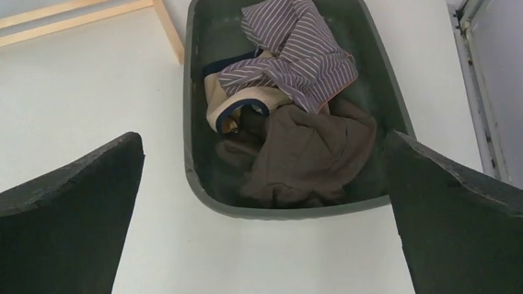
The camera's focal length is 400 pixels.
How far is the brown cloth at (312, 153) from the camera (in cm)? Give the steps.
True size ≈ 15.5 cm
Opposite edges: (233, 163), (372, 147)
Size in pixels = √((372 − 233)² + (163 − 147)²) = 140 px
Distance = focal length × true size ÷ size in pixels = 400 × 15.5 ÷ 140 = 44.3 cm
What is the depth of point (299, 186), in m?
0.414
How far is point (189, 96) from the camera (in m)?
0.444
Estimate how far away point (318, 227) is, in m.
0.429
